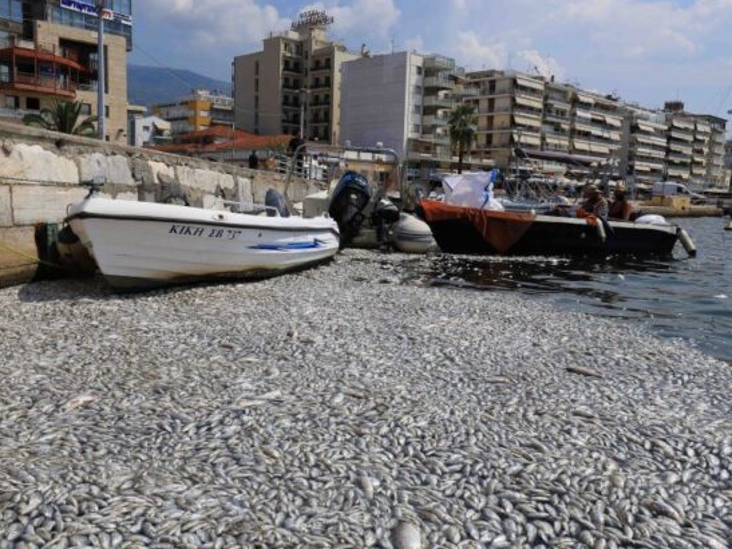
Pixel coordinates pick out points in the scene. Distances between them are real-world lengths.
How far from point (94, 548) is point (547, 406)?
155 inches

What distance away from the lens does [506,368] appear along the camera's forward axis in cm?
676

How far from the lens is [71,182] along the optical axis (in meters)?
10.7

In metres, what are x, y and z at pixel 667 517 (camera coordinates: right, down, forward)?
(1.81, 1.46, 3.81)

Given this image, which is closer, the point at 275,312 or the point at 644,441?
the point at 644,441

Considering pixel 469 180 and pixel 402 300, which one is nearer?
pixel 402 300

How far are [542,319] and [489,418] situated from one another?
492 centimetres

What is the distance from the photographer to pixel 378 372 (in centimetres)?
632

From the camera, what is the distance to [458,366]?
6762mm

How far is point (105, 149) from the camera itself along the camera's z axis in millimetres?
11687

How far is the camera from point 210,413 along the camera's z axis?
195 inches

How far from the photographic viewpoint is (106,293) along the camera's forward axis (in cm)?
968

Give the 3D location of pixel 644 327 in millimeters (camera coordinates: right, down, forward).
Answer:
(4389, 834, 9968)

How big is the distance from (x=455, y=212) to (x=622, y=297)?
21.5 feet

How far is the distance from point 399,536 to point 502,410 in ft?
7.51

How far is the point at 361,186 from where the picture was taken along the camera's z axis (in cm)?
1837

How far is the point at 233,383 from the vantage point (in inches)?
224

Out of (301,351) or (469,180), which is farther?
(469,180)

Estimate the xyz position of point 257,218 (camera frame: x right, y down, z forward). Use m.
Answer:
(-1.95, -1.00, 11.01)

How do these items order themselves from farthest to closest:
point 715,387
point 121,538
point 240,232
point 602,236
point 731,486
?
point 602,236 → point 240,232 → point 715,387 → point 731,486 → point 121,538

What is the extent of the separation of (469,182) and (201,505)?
16.8 meters

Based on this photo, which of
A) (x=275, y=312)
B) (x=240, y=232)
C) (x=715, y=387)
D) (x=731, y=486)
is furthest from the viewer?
(x=240, y=232)

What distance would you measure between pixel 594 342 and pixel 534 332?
79 cm
